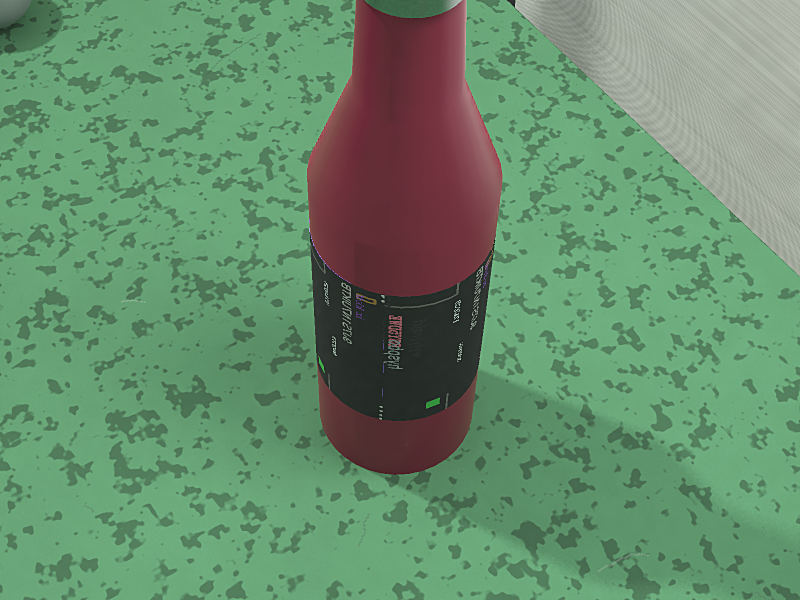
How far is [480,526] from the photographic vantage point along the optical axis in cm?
48.3

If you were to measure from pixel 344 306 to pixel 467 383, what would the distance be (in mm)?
71

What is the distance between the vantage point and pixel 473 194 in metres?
0.382

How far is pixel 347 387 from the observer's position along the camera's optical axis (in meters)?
0.455

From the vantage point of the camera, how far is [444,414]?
468 millimetres

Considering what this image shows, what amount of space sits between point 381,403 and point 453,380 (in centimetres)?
2.6

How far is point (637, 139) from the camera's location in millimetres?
598

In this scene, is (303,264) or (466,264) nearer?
(466,264)

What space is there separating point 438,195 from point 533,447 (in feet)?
0.526

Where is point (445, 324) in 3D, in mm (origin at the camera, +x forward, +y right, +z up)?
(419, 15, -8)

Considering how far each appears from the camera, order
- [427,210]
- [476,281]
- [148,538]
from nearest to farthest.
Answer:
[427,210]
[476,281]
[148,538]

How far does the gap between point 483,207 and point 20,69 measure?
316mm

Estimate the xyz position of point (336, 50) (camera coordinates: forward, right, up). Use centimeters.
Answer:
(62.8, -3.1, 12.0)

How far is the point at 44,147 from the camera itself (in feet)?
1.926

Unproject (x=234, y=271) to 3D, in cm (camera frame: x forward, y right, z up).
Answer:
(54.9, -7.0, 1.2)

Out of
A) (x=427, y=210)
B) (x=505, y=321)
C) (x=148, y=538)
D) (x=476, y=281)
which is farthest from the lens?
(x=505, y=321)

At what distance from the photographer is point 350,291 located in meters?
0.407

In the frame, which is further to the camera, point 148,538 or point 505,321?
point 505,321

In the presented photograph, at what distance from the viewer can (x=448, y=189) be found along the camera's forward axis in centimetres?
37.4

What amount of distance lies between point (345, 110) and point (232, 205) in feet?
0.682

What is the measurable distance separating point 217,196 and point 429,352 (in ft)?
0.592

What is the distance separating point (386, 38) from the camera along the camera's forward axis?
337mm

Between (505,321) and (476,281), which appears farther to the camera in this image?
(505,321)
